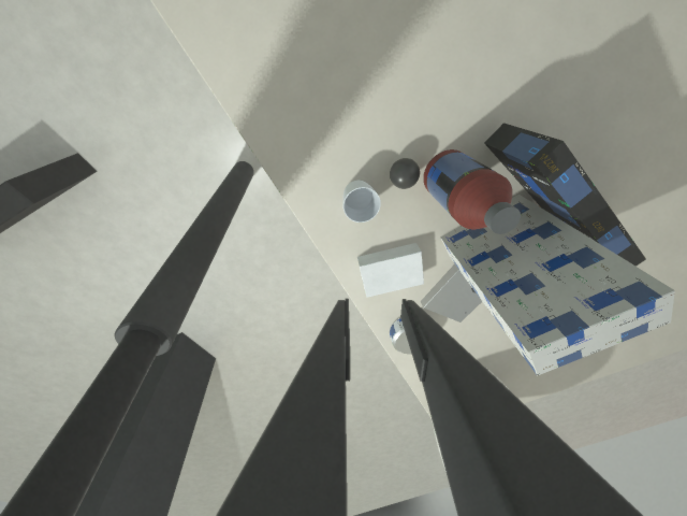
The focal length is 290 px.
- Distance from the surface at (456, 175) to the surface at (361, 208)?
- 0.138 metres.
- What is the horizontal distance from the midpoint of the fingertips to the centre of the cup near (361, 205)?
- 0.081 metres.
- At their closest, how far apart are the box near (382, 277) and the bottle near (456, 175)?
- 0.081 metres.
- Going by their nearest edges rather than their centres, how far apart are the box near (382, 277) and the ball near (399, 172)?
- 0.107 metres.
